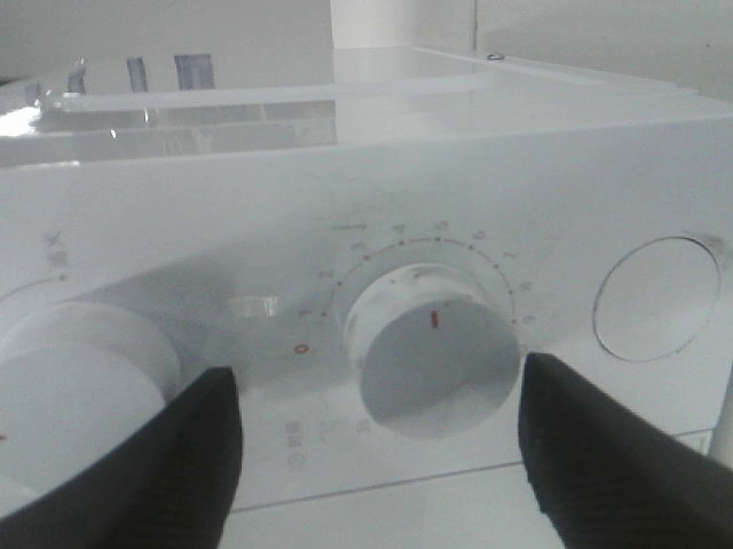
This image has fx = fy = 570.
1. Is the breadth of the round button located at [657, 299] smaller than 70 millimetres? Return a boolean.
true
